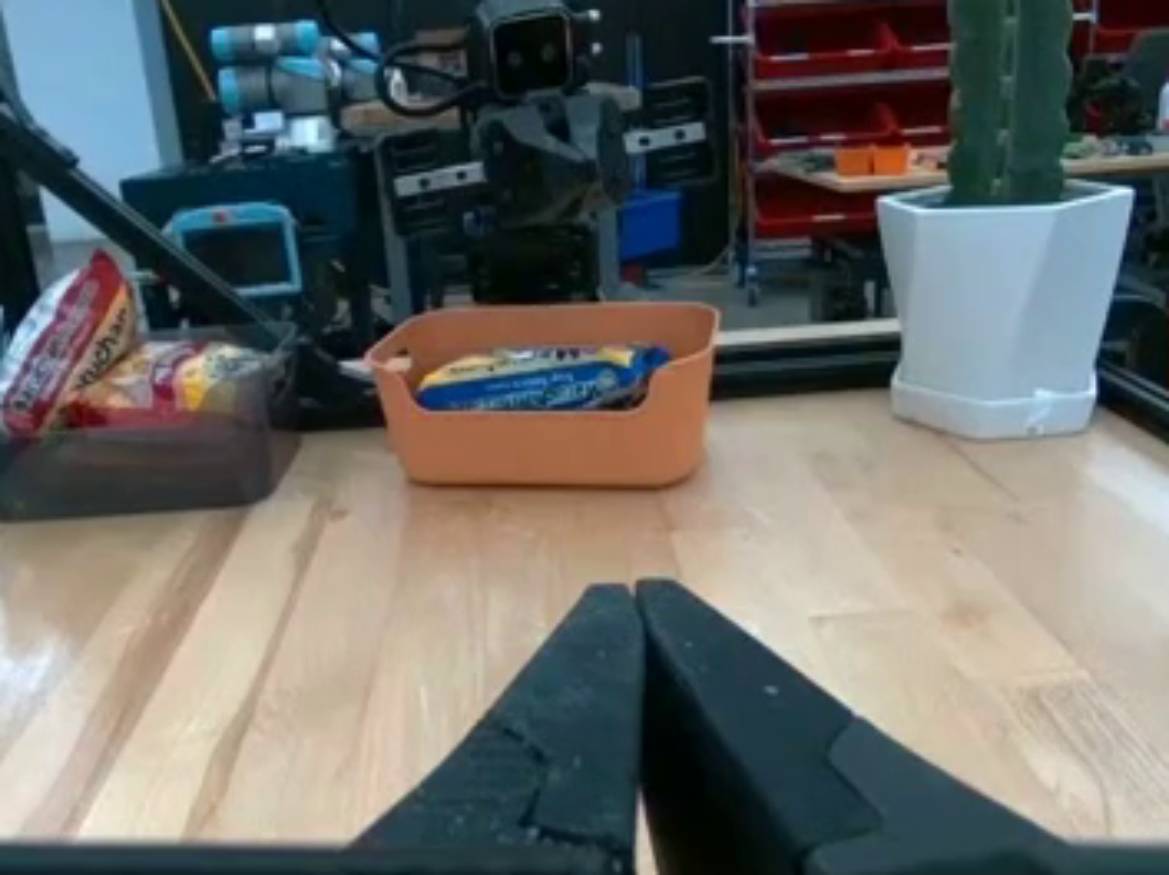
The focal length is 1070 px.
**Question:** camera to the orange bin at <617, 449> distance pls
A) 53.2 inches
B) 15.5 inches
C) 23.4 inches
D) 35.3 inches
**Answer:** C)

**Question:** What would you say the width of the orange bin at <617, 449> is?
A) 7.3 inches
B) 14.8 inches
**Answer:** A)

